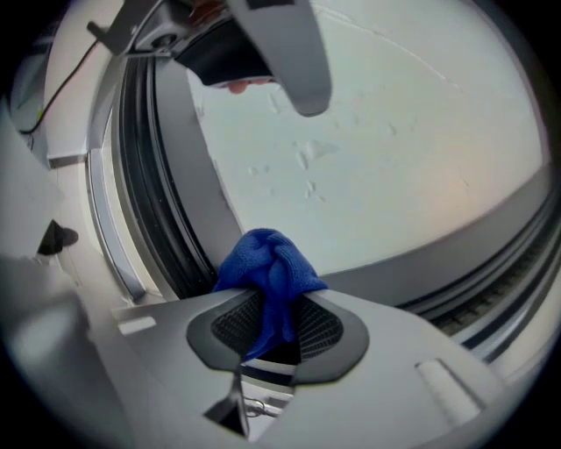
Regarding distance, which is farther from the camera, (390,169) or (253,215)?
(253,215)

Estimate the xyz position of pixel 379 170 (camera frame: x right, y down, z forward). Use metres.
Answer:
(0.085, -0.044, 0.095)

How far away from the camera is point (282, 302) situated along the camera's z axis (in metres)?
0.091

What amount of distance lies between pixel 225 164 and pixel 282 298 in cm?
14.3

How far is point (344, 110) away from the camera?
0.088m

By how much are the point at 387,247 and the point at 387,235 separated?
0.014m

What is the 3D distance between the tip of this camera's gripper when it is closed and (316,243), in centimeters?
5.8

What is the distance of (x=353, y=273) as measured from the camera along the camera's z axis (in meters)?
0.124

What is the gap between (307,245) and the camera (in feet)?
0.442

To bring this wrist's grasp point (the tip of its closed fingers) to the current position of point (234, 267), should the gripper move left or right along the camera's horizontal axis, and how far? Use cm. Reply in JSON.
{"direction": "left", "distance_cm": 2.9}

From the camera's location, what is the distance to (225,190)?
14.2 centimetres

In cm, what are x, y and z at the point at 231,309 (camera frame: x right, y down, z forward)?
(-2.6, 4.7, 6.0)

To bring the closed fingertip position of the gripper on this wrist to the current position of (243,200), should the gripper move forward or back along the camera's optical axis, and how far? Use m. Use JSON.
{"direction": "forward", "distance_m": 0.033}

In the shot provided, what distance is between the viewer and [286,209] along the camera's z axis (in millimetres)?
130

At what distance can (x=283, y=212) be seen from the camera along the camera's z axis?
0.132 metres

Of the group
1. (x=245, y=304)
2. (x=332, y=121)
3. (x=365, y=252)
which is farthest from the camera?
(x=365, y=252)

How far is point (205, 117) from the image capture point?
124 millimetres

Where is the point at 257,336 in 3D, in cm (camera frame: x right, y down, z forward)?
(-1.8, 9.0, 8.3)

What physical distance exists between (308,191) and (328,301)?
0.090 meters

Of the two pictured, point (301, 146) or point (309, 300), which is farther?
point (301, 146)

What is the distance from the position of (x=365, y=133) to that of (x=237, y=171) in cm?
12.8

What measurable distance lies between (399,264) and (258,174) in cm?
16.9

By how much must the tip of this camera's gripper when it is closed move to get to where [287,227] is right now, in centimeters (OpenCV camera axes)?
(1.3, -4.7, 2.9)

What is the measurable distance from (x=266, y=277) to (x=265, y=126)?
13.5 cm

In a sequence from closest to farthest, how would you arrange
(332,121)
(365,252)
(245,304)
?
(245,304), (332,121), (365,252)

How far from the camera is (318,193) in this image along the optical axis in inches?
4.59

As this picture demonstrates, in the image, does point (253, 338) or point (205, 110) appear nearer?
point (253, 338)
